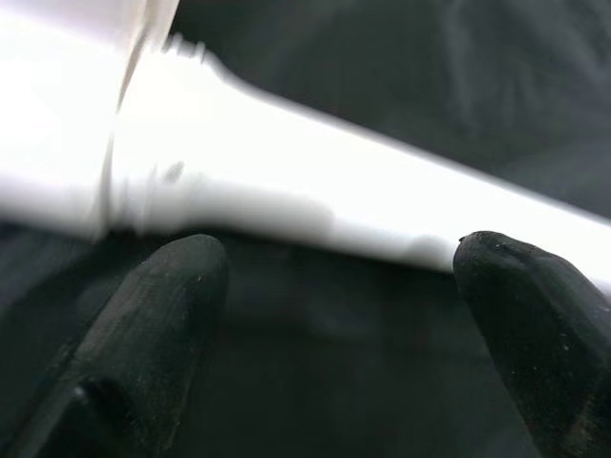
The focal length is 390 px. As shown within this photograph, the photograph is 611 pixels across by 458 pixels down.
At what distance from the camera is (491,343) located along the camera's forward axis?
0.084 m

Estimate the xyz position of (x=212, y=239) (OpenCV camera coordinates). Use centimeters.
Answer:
(-2.2, 0.3, 8.8)

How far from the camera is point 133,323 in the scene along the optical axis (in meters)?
0.061

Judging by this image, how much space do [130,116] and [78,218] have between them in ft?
0.084

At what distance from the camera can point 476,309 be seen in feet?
0.294

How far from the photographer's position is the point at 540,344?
0.068m

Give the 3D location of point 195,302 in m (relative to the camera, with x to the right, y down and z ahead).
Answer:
(-0.022, 0.014, 0.074)

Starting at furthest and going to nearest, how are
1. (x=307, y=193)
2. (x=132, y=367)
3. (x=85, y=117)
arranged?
1. (x=307, y=193)
2. (x=85, y=117)
3. (x=132, y=367)

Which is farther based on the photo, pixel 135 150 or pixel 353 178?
pixel 353 178

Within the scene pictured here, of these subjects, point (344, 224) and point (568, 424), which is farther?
point (344, 224)

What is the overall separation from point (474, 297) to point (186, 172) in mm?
74

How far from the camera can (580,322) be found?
61 millimetres

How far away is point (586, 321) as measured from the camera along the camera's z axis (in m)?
0.061

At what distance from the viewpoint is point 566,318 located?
2.49 inches

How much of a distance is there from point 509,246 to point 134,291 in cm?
7.4

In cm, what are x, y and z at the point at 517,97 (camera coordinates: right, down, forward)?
(12.8, -8.0, 23.6)

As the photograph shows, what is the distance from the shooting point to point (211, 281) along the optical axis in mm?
81

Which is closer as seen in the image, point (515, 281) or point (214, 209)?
point (515, 281)

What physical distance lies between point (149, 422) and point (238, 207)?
0.182 feet

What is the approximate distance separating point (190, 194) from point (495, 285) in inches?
2.87

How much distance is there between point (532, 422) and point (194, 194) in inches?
3.39

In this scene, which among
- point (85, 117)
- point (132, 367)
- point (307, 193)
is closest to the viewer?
point (132, 367)

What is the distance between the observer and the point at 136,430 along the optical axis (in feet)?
0.204
